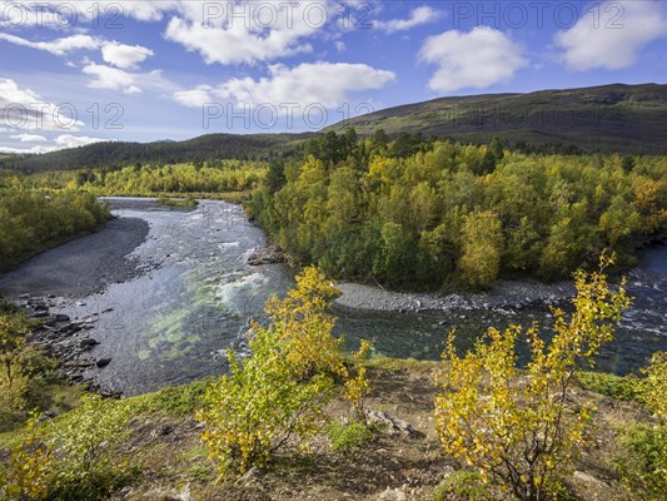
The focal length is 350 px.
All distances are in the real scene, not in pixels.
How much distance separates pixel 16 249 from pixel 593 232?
322ft

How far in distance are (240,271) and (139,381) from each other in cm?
2948

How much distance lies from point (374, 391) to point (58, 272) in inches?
2328

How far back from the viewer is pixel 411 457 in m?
13.5

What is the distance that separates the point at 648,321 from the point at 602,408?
28303 mm

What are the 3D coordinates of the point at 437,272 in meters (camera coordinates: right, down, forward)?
(13.99, 2.95, 48.03)

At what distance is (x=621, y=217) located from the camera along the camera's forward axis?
62455 millimetres

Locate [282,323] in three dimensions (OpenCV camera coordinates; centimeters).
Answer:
(-267, 380, 1829)

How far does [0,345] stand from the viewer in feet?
99.5

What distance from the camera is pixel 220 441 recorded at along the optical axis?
393 inches

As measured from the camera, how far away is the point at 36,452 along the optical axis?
24.6 feet

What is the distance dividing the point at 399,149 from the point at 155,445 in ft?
239

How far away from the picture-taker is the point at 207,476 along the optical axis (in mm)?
12044

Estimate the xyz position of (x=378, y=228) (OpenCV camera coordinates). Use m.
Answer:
(6.64, -3.24, 52.36)

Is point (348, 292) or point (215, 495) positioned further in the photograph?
point (348, 292)

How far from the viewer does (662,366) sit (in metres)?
8.71

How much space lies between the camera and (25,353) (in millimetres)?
28316

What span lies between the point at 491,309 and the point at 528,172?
29.0m

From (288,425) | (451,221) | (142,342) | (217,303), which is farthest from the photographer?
(451,221)

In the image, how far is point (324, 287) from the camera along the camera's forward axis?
21759 mm

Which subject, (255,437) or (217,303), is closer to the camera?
(255,437)

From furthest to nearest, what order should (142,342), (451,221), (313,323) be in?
(451,221) → (142,342) → (313,323)

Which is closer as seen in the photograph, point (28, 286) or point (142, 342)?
point (142, 342)
